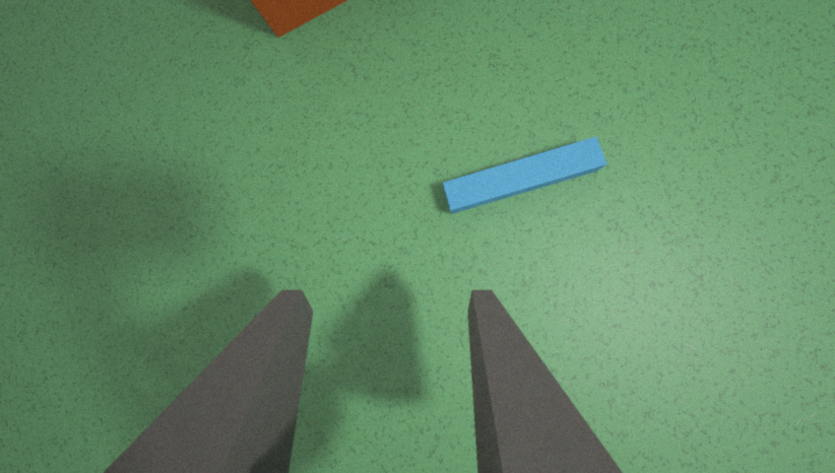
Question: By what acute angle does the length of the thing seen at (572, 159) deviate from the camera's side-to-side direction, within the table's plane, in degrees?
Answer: 16

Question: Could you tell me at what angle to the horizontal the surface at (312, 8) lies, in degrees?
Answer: 90

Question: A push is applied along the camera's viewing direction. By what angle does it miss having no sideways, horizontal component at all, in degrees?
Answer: 9

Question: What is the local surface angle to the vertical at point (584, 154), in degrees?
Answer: 90

